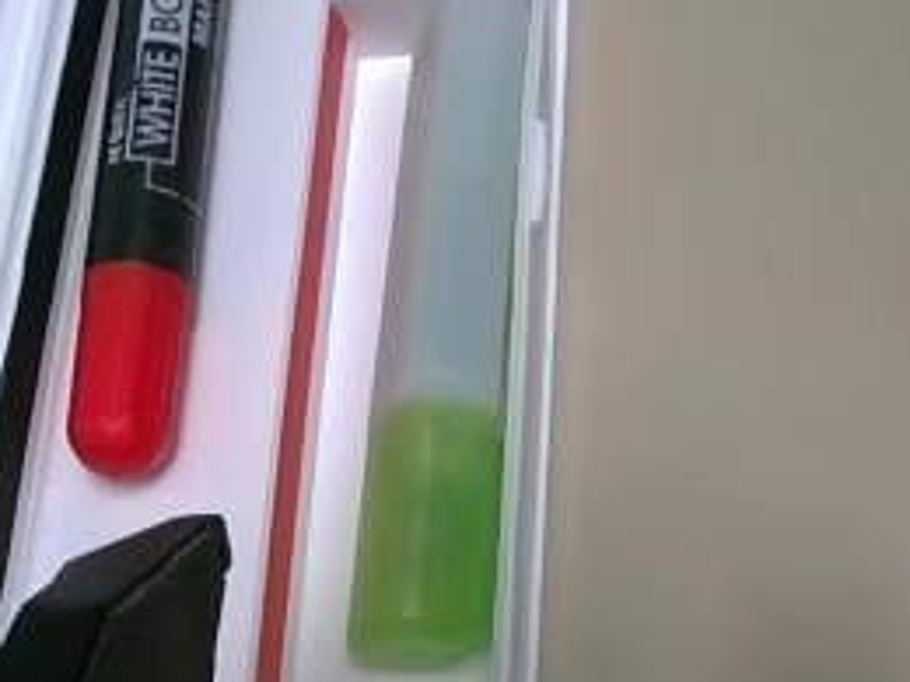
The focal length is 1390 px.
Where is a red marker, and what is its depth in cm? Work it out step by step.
Pixel: (138, 299)
Opposite edges: (106, 146), (203, 157)
Apparent span = √((203 - 106)² + (157 - 146)²) = 98 px
Physical span ≈ 1.6 cm
Distance = focal length · physical span / apparent span = 1390 · 1.6 / 98 = 22.7 cm
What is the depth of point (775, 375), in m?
0.212
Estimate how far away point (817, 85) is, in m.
0.229
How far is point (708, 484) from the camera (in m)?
0.207
